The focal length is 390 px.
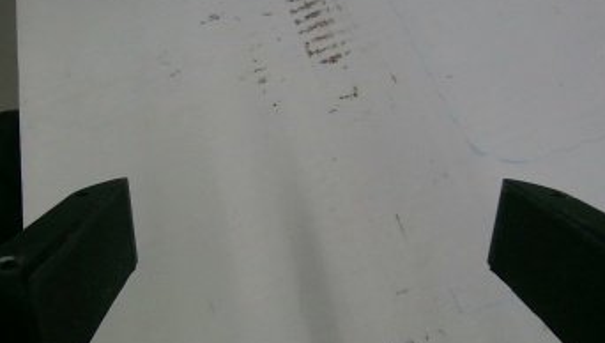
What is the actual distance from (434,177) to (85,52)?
0.916ft

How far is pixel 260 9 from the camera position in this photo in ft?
1.008

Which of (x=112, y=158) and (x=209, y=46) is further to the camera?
(x=209, y=46)

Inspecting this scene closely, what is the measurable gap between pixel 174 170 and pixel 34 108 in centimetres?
12.7

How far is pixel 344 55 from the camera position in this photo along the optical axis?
0.289 meters

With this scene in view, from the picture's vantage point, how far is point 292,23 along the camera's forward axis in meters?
0.301

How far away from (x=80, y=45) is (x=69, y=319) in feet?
0.986

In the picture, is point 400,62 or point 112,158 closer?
point 112,158

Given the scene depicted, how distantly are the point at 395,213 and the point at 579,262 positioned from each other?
0.170 metres

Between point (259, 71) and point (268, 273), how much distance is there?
0.480ft

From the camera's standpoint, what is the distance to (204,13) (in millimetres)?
307

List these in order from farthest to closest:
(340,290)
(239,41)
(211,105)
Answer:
1. (239,41)
2. (211,105)
3. (340,290)

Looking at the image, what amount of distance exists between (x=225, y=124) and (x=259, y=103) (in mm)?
29

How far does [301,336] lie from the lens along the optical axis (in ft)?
0.717

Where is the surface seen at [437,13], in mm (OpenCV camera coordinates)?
(104, -122, 303)

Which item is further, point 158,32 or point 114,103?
point 158,32

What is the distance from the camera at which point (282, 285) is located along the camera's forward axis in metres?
0.229

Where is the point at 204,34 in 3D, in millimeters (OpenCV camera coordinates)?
(-78, -109, 299)

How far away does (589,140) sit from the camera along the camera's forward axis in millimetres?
262

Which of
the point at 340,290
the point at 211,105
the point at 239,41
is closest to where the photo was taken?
the point at 340,290

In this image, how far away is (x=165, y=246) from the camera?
23.8 cm

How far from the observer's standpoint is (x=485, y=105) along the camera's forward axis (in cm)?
27.3

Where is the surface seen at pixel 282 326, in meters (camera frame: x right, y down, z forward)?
(-0.012, 0.089, 0.221)
